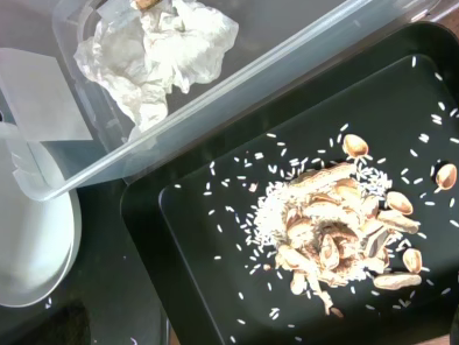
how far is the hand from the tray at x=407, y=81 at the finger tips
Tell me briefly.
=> About 0.229 metres straight-line.
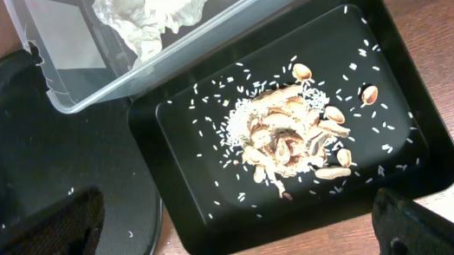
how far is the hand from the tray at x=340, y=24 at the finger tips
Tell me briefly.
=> About 0.228 metres straight-line.
